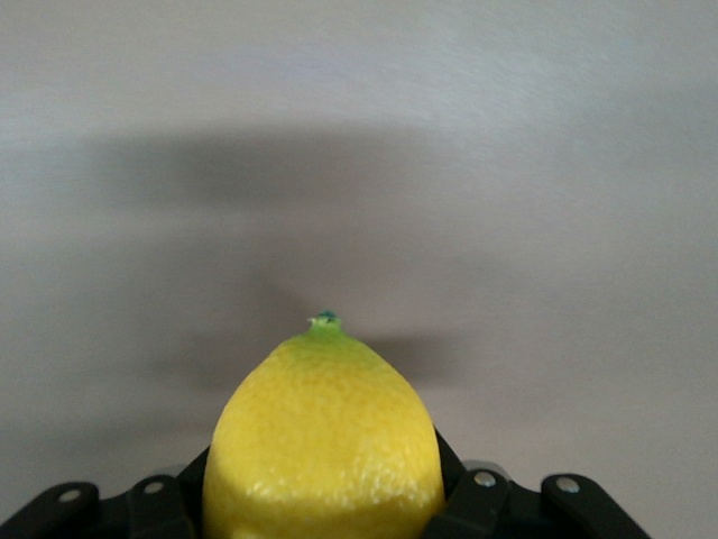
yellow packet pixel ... no yellow packet in this image
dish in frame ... false
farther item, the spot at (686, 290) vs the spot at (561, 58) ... the spot at (686, 290)
